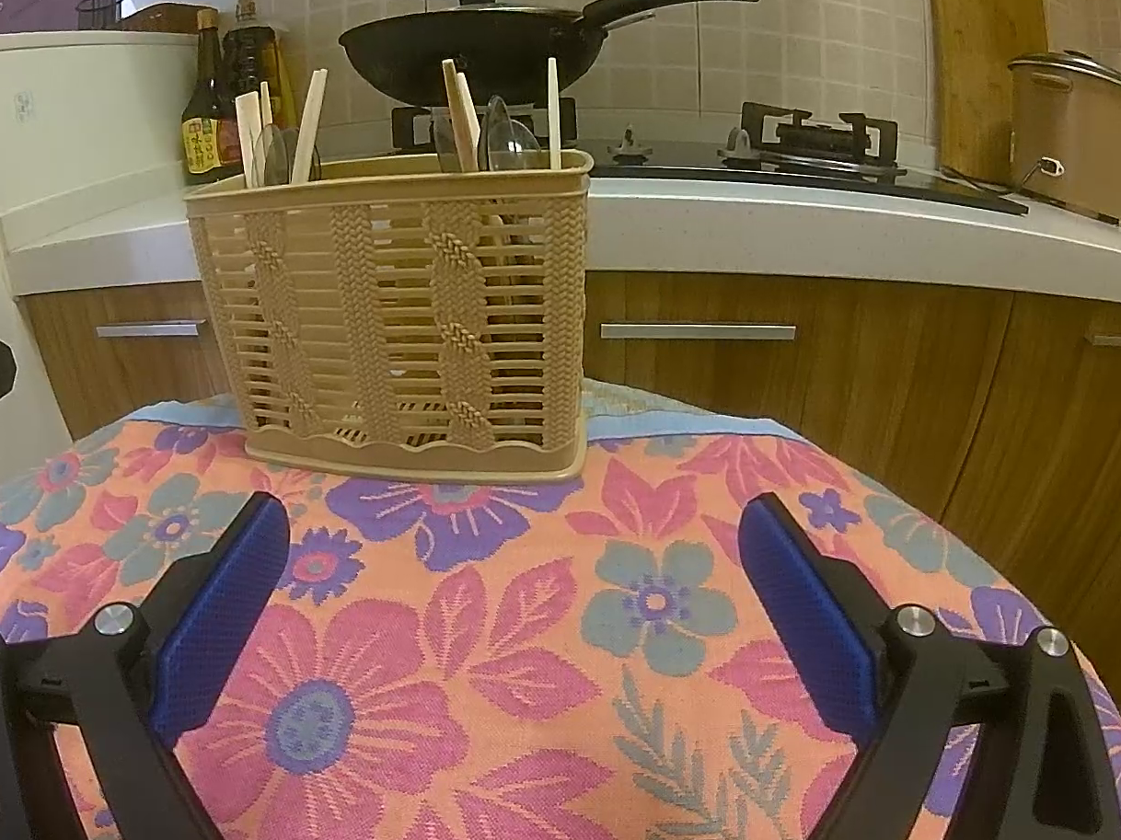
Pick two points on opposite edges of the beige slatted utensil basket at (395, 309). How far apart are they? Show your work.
True size ~ 16.4 cm
Edge pixels: (388, 156), (396, 477)
Size in pixels = sqrt((396 - 388)**2 + (477 - 156)**2) = 321 px
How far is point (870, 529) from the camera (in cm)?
21.6
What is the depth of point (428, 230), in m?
0.218
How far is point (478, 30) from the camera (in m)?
0.486
